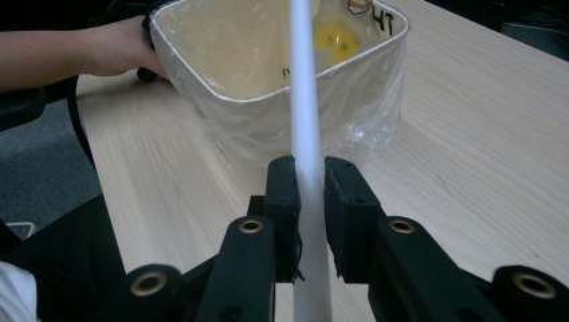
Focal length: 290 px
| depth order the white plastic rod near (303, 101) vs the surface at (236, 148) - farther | surface at (236, 148) |
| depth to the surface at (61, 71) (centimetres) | 32.9 |
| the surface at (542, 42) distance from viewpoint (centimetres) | 151.8 |
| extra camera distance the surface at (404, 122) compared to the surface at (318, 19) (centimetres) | 5.4 |
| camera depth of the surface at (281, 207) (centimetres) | 7.5 |
